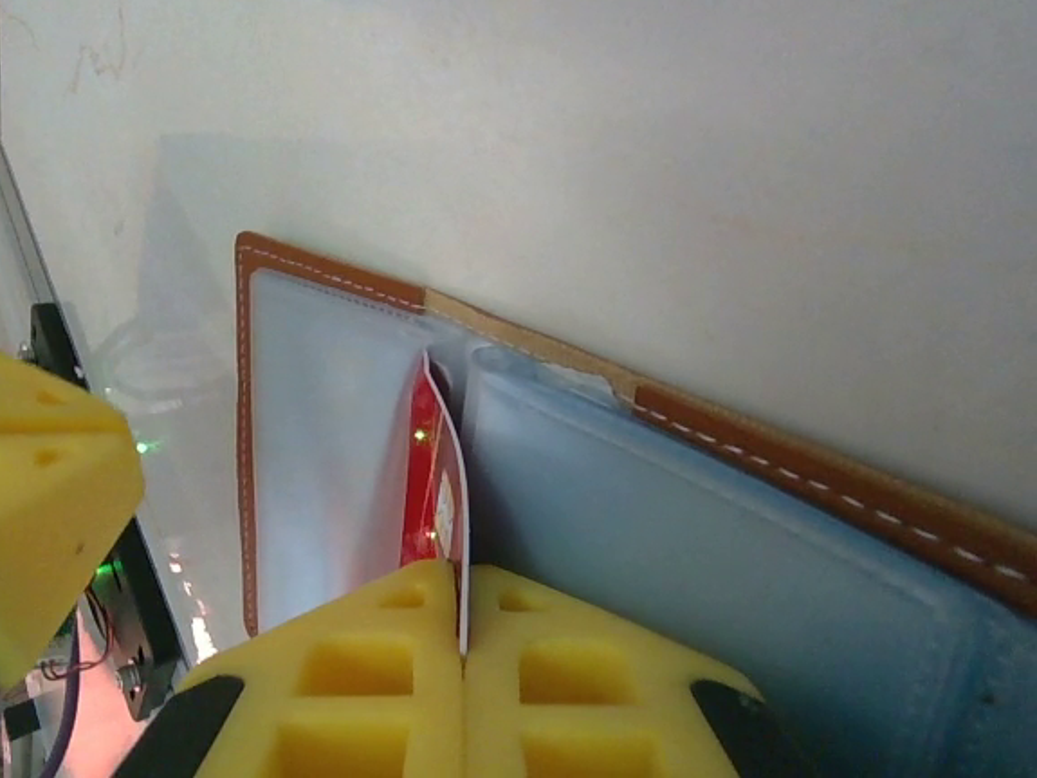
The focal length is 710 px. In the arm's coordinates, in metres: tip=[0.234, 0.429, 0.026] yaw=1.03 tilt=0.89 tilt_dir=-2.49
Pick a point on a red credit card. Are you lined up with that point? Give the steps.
Red credit card: at (433, 502)
Going straight down, the gripper lands at: (516, 576)
Gap right in the picture ≈ -0.017 m
Gap up in the picture ≈ 0.006 m
Picture right, in the arm's axes = (cos(yaw), sin(yaw)) = (cos(1.03), sin(1.03)) = (0.515, 0.857)
Picture up, in the arm's axes = (-sin(yaw), cos(yaw)) = (-0.857, 0.515)
Move = gap right × picture right + gap up × picture up = -0.017 × (0.515, 0.857) + 0.006 × (-0.857, 0.515) = (-0.014, -0.011) m
Target = tip + move = (0.234, 0.429) + (-0.014, -0.011) = (0.220, 0.418) m
Length of the move = √((-0.014)² + (-0.011)²) = 0.018 m
Lined up (within 0.02 m)? 0.018 < 0.02, so yes
